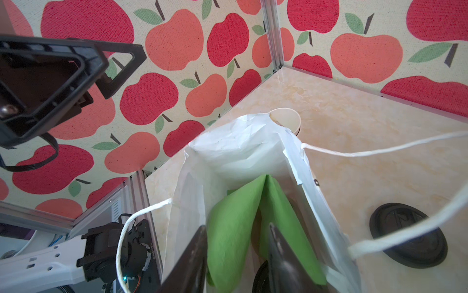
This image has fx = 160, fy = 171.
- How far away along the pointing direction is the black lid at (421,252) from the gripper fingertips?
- Approx. 3.5 in.
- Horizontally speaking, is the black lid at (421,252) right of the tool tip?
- yes
